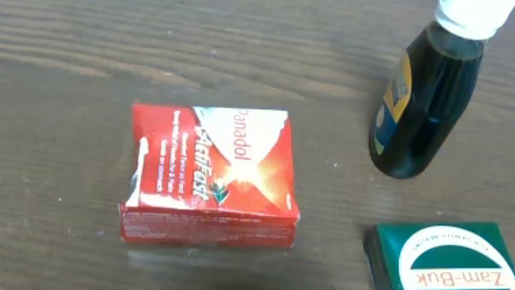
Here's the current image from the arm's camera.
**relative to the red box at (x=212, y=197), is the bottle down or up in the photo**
up

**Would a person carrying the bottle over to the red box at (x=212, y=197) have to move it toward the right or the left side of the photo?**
left

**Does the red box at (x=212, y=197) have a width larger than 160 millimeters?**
no

